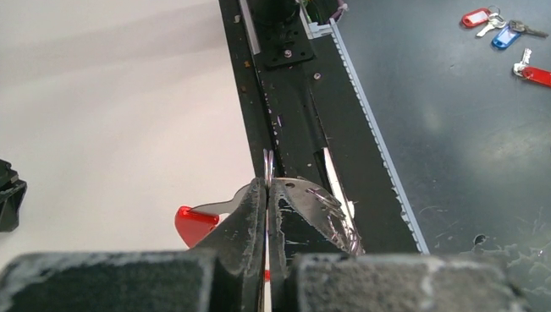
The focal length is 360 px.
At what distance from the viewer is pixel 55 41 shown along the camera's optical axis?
0.552m

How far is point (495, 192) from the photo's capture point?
0.415 meters

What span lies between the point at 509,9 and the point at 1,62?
0.768 meters

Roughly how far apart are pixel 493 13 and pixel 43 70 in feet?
2.206

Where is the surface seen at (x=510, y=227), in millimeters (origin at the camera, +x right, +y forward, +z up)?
(255, 397, -77)

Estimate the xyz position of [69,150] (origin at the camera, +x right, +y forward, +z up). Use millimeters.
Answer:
(-268, 469, 7)

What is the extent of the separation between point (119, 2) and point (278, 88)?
1.045ft

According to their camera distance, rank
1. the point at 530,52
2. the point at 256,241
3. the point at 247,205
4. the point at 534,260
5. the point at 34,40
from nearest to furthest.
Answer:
the point at 256,241, the point at 247,205, the point at 534,260, the point at 530,52, the point at 34,40

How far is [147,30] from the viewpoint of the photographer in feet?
1.813

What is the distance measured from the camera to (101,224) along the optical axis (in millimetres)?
426

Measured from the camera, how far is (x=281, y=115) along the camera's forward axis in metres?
0.472

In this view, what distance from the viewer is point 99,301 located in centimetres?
3.2

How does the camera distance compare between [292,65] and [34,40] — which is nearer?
[292,65]

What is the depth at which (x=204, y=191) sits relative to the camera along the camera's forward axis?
0.438 meters

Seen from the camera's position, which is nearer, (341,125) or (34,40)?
(341,125)

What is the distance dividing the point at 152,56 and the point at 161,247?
0.926ft

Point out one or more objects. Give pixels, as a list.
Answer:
- red band (194,225)
- wire clips (329,212)

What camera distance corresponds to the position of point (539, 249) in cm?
38.6
